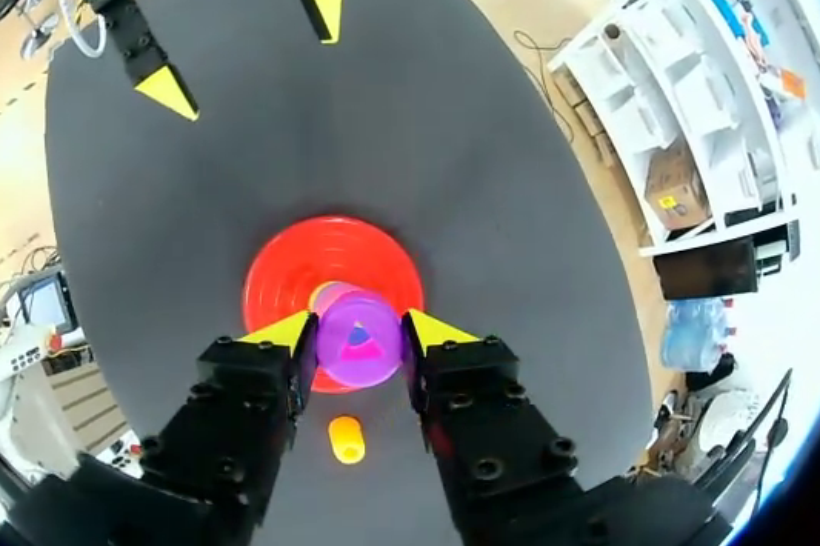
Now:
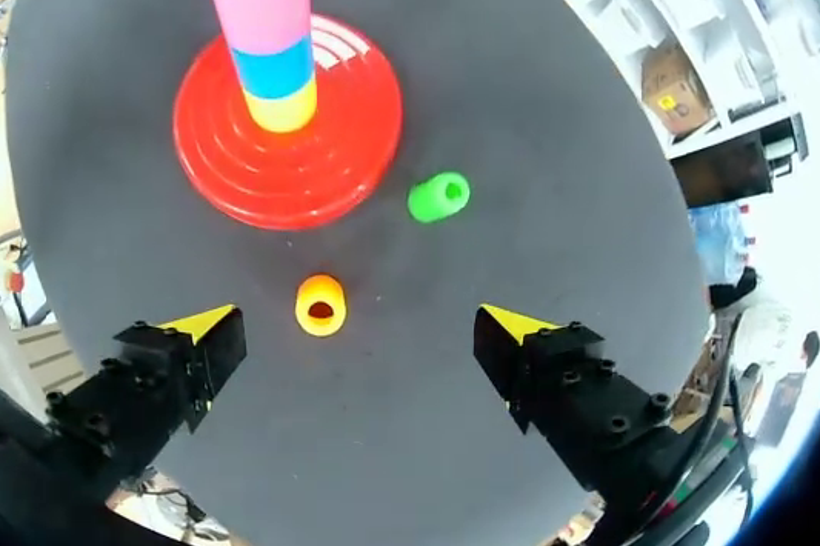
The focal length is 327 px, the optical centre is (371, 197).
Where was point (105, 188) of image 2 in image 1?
[176, 327]
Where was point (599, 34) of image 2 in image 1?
[611, 130]
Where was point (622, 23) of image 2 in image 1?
[636, 122]
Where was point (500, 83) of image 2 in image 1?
[502, 281]
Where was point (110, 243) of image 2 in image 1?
[181, 369]
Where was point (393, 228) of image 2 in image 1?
[401, 389]
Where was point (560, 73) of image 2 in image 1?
[556, 262]
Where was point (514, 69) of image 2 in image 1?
[517, 266]
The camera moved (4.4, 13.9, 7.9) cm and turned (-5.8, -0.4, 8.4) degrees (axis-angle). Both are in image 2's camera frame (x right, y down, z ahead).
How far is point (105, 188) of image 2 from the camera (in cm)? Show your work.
Same point in image 1: (176, 327)
Lens distortion: too large to triangulate
Depth by eye ≈ 20.3 cm
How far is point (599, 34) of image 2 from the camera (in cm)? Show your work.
Same point in image 1: (611, 130)
Lens distortion: too large to triangulate
Depth by eye ≈ 103.5 cm
